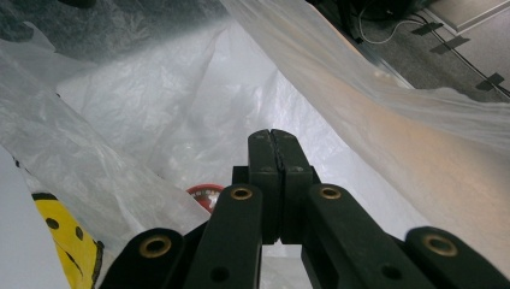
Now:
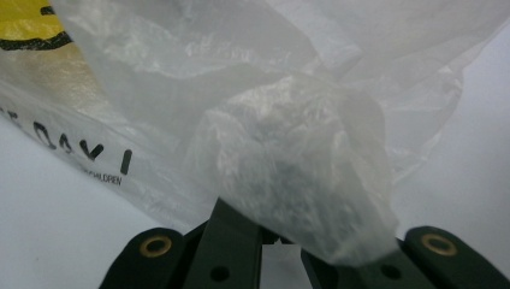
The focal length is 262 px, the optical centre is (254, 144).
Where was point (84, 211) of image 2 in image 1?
out of view
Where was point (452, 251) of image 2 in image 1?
on the gripper
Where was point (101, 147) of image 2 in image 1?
out of view
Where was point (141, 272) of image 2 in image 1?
on the gripper
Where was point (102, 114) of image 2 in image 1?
out of view
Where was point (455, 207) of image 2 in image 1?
out of view
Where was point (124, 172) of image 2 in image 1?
out of view
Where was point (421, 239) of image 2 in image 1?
on the gripper
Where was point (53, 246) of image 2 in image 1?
out of view
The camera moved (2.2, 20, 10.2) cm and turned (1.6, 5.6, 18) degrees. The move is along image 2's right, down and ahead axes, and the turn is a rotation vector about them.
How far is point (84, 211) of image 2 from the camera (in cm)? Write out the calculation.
Match in image 1: out of view, so can't triangulate
Depth by eye ~ 11.2 cm
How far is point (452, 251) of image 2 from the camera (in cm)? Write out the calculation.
Match in image 1: it moves with the camera, so can't triangulate
Depth by eye ~ 5.4 cm
